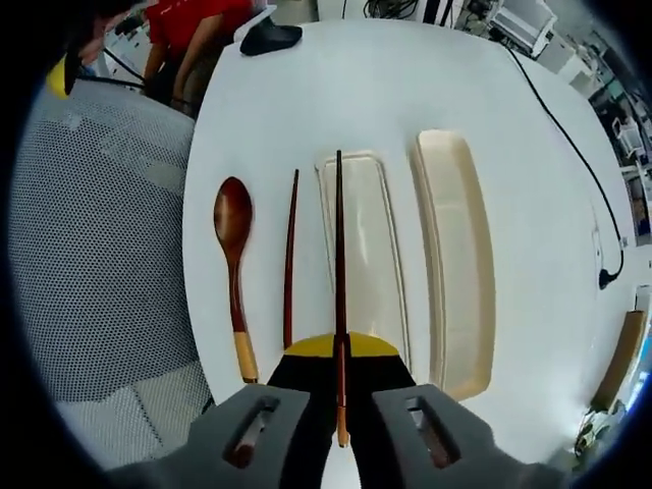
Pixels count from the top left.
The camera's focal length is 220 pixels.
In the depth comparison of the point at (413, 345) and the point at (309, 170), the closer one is the point at (413, 345).
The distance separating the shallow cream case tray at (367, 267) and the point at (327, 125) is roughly 14 cm.
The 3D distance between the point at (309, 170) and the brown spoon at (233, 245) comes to 9 cm.
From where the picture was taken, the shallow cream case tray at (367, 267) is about 17 cm away.
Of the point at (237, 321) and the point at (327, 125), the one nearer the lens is the point at (237, 321).
